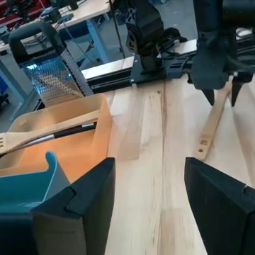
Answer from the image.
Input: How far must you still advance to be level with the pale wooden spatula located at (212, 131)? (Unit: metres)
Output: About 0.303 metres along the axis.
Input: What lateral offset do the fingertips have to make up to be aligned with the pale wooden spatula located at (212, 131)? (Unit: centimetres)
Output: From here, 14.1 centimetres to the right.
